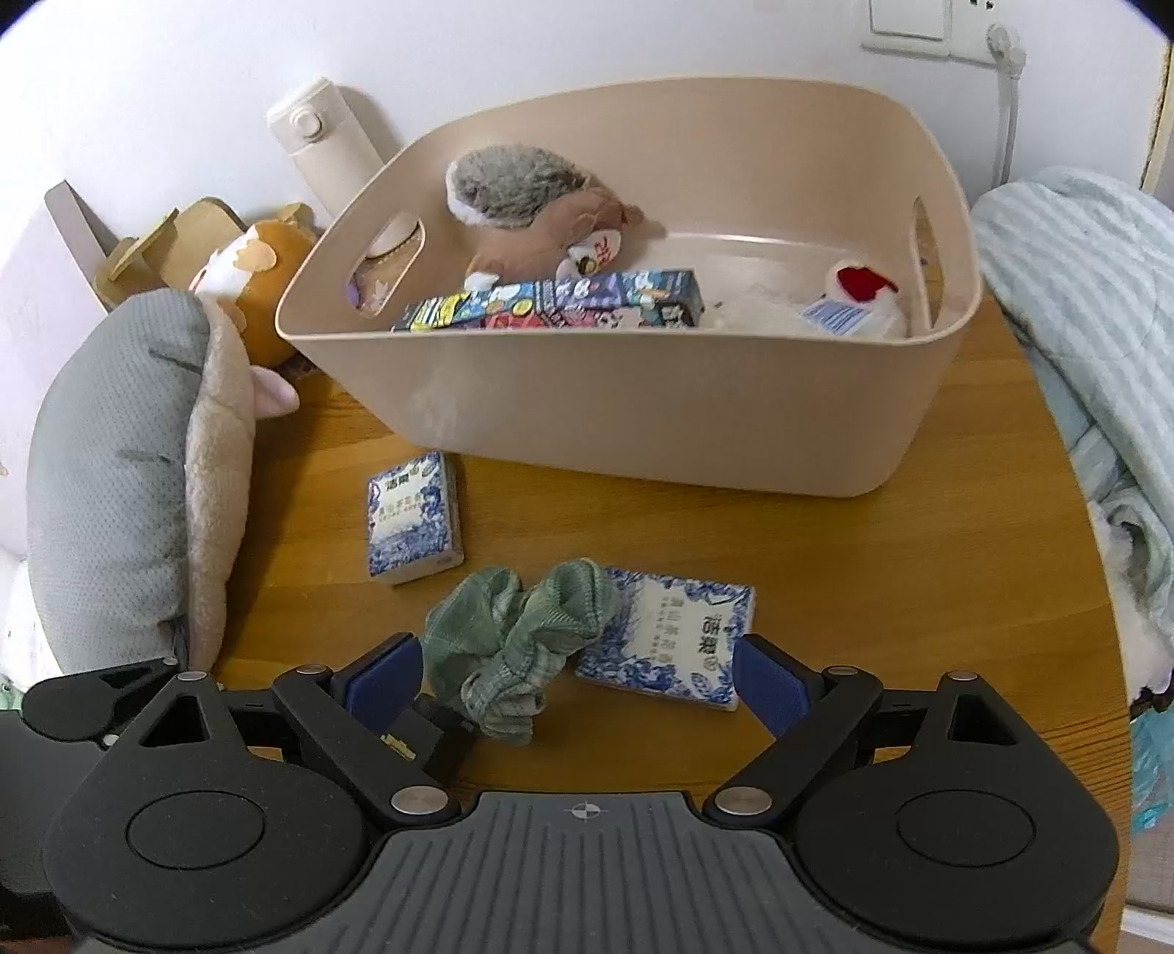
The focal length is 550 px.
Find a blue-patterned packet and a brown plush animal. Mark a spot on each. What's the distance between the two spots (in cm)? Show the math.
Blue-patterned packet: pixel (674, 630), depth ≈ 20.8 cm
Brown plush animal: pixel (527, 253), depth ≈ 26.9 cm
Difference in the image plane ≈ 19.8 cm
Depth difference = 26.9 - 20.8 = 6.1 cm
Total distance = √(difference in the image plane² + depth difference²) = √(19.8² + 6.1²) = 20.7 cm
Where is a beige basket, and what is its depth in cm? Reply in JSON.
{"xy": [756, 180], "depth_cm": 26.2}
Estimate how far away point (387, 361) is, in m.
0.193
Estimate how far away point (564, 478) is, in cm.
26.4
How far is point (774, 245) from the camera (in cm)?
29.1
